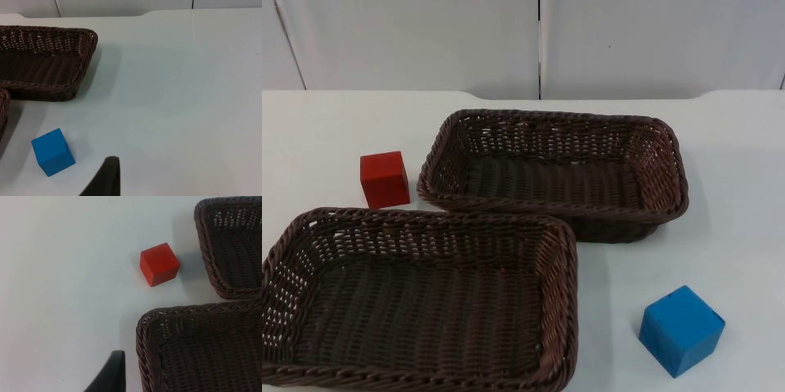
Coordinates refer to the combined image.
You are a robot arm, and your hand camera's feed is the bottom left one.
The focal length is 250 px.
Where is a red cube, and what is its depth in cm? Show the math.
Pixel: (158, 263)
Edges: (141, 271), (176, 257)
Size in pixels = sqrt((176 - 141)**2 + (271 - 257)**2) = 38 px
Physical size ~ 6.6 cm
Depth = focal length * physical size / size in pixels = 250 * 6.6 / 38 = 43.4 cm
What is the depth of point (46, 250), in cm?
46.8
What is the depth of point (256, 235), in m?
0.480
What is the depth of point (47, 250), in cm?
46.8
